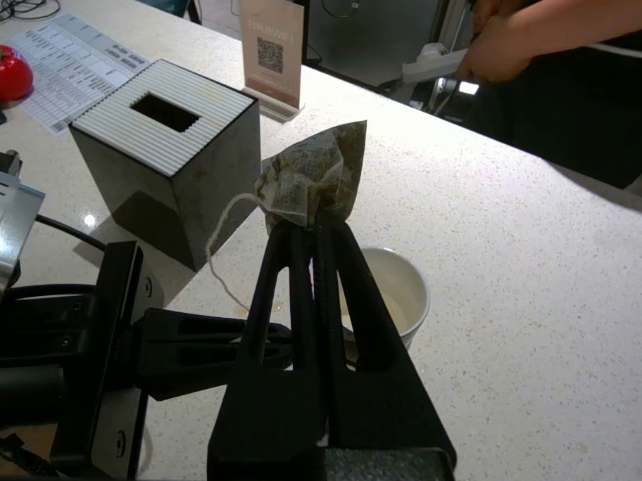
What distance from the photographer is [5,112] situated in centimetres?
63.7

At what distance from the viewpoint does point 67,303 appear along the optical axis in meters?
0.20

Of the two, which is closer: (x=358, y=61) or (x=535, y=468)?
(x=535, y=468)

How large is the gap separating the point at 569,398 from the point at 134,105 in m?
0.50

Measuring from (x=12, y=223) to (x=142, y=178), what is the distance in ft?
0.78

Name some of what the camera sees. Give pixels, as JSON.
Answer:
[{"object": "thin white string", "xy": [212, 254]}]

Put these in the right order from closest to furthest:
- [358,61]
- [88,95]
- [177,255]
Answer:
[177,255] → [88,95] → [358,61]

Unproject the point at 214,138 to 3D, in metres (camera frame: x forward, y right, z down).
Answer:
(0.407, -0.099, -0.093)

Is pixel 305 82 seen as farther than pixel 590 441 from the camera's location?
Yes

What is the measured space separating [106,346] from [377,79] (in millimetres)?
1770

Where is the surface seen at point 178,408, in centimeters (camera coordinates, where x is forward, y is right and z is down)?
(41.1, -13.5, 15.8)

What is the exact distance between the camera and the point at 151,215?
1.474ft

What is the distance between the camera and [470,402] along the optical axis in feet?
1.42

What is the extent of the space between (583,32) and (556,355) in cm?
38.1

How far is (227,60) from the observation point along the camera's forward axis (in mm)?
740

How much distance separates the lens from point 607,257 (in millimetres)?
538

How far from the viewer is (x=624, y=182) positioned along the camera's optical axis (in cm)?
70.6

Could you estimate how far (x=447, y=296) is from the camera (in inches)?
19.59
